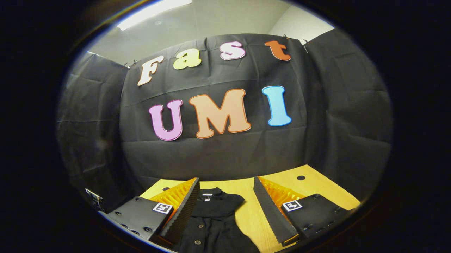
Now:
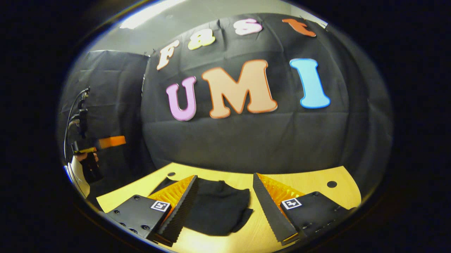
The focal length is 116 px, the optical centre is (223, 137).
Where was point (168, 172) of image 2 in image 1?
[162, 187]
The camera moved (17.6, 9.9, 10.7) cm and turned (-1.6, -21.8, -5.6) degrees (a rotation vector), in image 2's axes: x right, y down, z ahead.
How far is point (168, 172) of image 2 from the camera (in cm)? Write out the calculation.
Same point in image 1: (162, 187)
Lens distortion: too large to triangulate
Depth ≈ 62.0 cm
